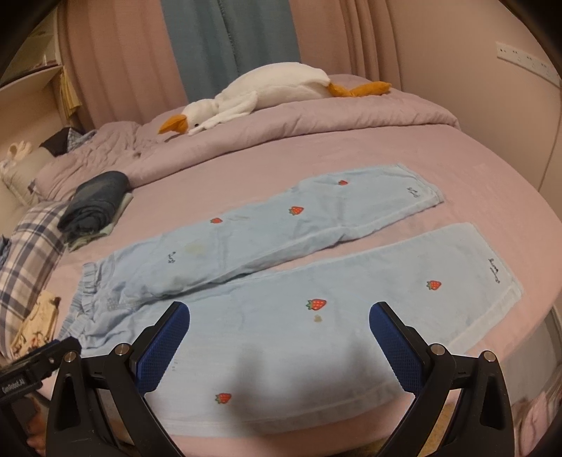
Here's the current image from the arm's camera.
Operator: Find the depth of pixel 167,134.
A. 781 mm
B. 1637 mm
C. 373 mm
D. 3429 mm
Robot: A
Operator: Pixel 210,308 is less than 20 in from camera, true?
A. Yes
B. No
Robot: A
